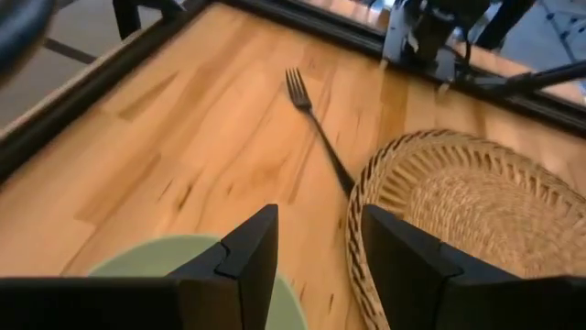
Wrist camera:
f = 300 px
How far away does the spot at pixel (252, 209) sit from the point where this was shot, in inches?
11.7 in.
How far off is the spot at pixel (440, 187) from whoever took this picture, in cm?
35.2 cm.
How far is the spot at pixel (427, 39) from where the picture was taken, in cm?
45.2 cm.
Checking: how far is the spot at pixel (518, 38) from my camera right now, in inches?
100.7 in.
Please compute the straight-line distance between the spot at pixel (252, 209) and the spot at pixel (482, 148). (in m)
0.331 m.
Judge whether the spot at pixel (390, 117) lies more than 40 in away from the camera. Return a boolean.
False
